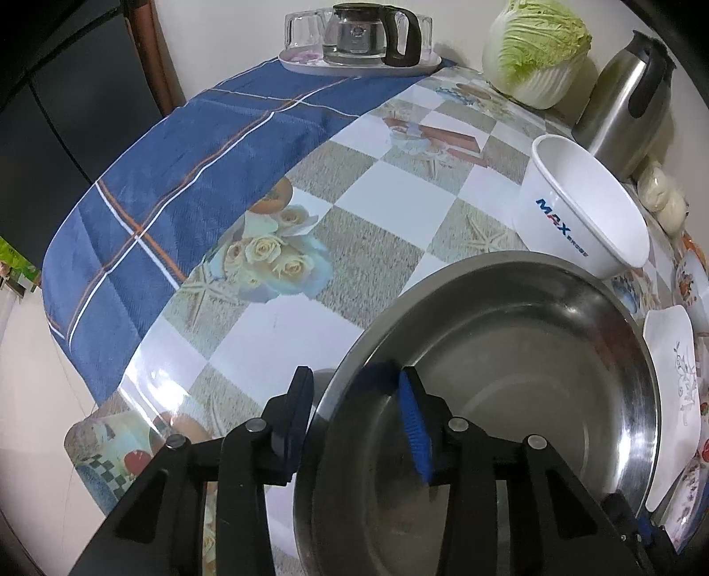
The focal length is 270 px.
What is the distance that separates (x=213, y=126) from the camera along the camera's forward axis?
0.222 meters

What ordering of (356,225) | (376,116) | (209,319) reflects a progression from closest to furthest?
(209,319), (356,225), (376,116)

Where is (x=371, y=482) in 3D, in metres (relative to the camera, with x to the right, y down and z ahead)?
(0.008, 0.081, 0.104)

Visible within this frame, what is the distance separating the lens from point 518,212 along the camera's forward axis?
0.159m

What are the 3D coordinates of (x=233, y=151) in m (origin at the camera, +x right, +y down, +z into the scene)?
(-0.107, -0.137, 0.200)

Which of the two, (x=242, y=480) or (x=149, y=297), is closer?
(x=242, y=480)

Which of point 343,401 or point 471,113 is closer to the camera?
point 343,401

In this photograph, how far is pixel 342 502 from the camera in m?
0.094

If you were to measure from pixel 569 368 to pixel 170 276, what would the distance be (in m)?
0.264

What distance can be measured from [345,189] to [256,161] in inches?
3.36

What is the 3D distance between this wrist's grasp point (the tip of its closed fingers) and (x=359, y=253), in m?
0.070

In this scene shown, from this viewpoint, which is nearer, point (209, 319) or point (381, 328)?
point (381, 328)

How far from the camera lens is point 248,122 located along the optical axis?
21.9cm

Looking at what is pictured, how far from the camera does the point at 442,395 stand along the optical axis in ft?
0.405

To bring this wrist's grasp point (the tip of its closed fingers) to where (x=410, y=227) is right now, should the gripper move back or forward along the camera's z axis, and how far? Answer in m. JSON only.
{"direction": "forward", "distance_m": 0.035}

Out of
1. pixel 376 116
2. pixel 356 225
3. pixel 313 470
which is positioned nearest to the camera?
pixel 313 470

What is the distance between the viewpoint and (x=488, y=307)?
0.130 meters

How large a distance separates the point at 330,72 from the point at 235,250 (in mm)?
310

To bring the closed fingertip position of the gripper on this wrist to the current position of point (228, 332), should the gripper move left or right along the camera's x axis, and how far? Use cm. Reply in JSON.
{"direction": "left", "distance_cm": 6.8}

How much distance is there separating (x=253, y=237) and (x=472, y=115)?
27.8 cm

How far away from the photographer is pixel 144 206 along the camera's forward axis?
0.588 ft

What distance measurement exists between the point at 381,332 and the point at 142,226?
0.213m

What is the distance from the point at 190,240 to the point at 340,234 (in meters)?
0.106

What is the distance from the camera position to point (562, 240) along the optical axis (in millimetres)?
124

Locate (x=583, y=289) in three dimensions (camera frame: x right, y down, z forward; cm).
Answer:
(13.6, -0.9, 11.7)

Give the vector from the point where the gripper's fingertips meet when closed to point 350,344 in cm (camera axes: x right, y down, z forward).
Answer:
(-0.1, -1.5, 0.6)

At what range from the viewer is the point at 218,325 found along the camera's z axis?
139 mm
